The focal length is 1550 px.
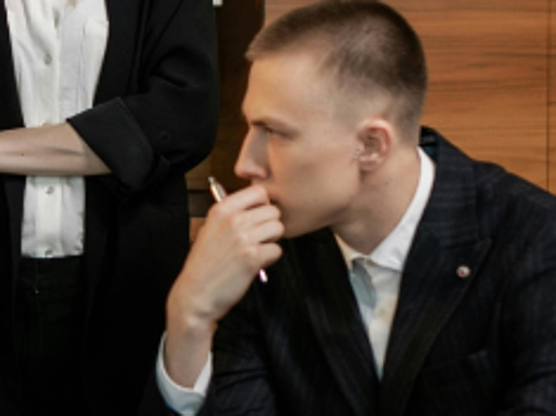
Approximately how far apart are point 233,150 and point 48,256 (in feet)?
4.75

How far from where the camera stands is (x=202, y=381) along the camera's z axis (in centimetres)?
158

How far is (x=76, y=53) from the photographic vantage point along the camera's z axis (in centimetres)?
208

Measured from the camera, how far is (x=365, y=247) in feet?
5.55

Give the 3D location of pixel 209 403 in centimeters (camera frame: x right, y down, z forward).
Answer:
(-7, 20, 159)

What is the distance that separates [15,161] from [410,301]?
23.3 inches

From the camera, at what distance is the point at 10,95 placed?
204cm

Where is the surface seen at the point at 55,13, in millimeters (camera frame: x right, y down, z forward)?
(-295, -263, 2077)

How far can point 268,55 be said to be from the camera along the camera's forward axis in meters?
1.65

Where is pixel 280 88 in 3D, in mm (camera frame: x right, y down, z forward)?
(1, -123, 1626)

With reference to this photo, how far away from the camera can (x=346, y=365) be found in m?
1.65

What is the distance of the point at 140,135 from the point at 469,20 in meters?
1.40

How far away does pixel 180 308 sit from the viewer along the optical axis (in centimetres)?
155

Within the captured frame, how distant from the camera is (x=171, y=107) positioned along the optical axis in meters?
2.04

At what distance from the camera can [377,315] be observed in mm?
1703
